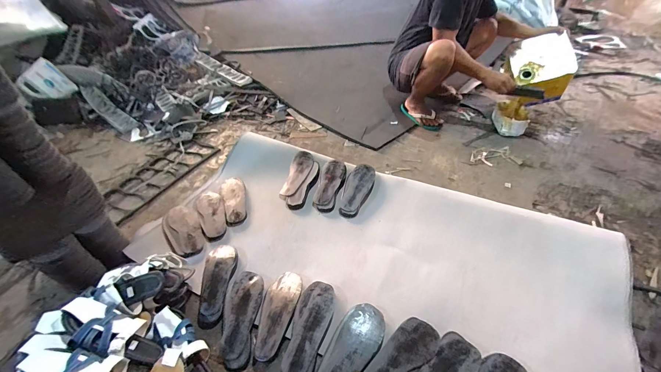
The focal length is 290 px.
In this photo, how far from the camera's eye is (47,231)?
80.8 cm

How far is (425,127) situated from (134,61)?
1743 millimetres

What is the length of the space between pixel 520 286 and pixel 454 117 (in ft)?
3.19

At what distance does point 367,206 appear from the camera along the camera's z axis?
106.7cm

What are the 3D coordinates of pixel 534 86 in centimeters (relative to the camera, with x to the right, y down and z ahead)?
(94.7, -46.3, 132.8)

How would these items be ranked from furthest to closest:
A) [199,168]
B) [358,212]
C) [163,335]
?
[199,168]
[358,212]
[163,335]

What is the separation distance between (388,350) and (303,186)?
650 mm

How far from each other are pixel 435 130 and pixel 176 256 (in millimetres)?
1271

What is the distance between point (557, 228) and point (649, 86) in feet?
5.14

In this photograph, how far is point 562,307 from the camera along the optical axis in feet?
2.49

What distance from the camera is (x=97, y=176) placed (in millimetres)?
1320

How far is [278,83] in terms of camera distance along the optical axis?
5.658ft

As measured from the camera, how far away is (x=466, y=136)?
1421 mm

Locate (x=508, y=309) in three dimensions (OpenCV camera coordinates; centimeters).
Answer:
(48.6, 33.6, 78.0)

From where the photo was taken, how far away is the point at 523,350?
0.69m

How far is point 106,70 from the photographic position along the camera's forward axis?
5.191 ft

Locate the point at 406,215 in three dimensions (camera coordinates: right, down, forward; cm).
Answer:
(27.3, 10.8, 102.8)

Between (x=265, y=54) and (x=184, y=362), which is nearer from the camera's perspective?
(x=184, y=362)

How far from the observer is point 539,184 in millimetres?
1132

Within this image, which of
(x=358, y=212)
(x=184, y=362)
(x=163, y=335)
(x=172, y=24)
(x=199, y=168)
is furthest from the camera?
(x=172, y=24)

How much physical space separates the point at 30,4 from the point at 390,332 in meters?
2.24

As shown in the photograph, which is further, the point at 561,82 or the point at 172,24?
the point at 172,24
